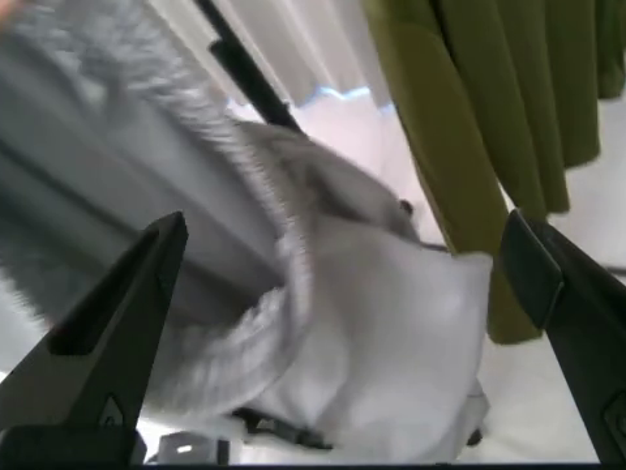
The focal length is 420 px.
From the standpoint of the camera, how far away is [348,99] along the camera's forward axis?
1.646 metres

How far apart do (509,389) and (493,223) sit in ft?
2.168

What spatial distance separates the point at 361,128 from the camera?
152.7 cm

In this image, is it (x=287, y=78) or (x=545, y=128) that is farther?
(x=287, y=78)

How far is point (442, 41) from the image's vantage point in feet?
0.971

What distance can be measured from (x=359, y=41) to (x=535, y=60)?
102.4 centimetres

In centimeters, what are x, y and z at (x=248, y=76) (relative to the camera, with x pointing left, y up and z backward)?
(10.2, 24.9, -65.8)

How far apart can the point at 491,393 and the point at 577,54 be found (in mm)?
722

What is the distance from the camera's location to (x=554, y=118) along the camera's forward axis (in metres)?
0.454

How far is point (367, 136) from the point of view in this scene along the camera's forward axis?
4.910 feet

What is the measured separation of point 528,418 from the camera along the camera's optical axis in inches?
33.57

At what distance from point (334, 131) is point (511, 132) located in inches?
48.37

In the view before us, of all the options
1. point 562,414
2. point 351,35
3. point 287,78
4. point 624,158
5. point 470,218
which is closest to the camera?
point 470,218

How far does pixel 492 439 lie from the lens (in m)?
0.862

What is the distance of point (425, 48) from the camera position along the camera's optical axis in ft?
0.940

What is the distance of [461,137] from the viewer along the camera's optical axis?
33.2 cm

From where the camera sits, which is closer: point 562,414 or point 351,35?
point 562,414

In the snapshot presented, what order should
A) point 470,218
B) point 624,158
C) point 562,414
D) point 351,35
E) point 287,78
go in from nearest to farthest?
point 470,218
point 562,414
point 624,158
point 351,35
point 287,78

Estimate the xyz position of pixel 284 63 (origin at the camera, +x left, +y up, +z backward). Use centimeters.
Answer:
(10.8, 65.0, -158.7)

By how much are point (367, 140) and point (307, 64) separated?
1.334 feet

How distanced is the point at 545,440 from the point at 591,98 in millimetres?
671

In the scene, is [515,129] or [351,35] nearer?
[515,129]

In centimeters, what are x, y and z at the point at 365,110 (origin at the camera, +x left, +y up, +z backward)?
(-19.5, 46.4, -156.6)
